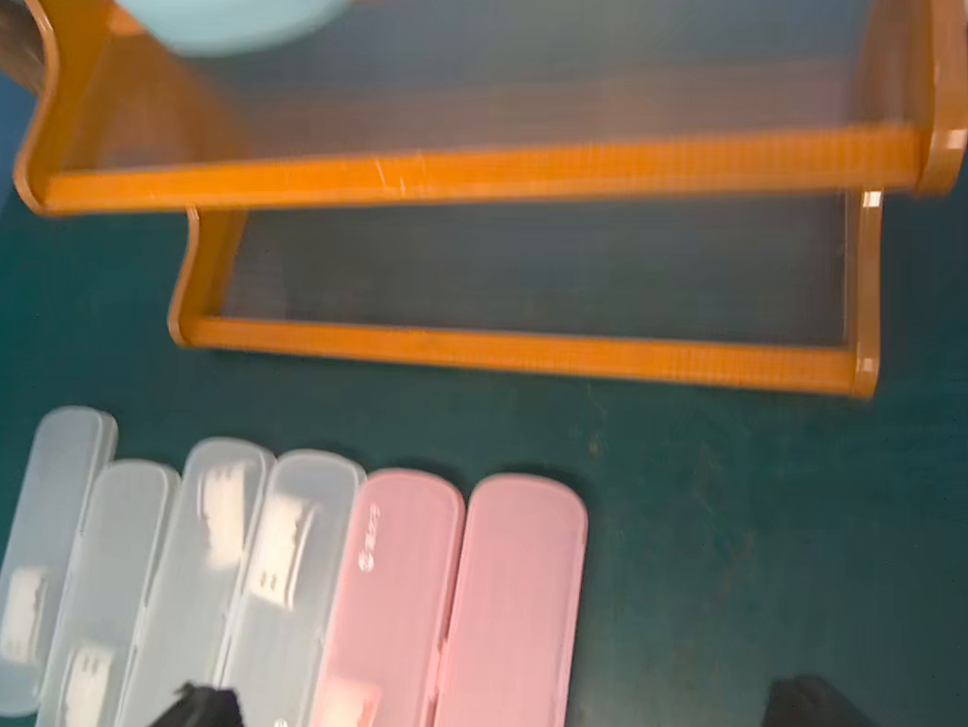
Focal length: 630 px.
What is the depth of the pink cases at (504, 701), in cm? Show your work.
Actual size ≈ 7.8 cm
Edges: (439, 693), (567, 709)
Size in pixels = √((567 - 439)² + (709 - 693)²) = 129 px
Depth = focal length × actual size / size in pixels = 630 × 7.8 / 129 = 38.1 cm
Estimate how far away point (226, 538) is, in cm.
45.8
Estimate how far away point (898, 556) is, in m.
0.33
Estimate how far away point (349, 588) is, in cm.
41.8
